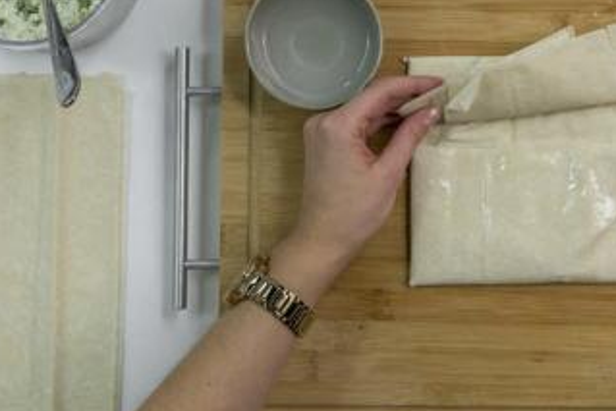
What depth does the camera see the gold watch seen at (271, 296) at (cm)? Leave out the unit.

68.5

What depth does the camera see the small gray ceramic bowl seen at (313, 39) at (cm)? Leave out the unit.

72.6

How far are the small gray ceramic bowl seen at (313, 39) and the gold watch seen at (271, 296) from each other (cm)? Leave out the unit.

18.0

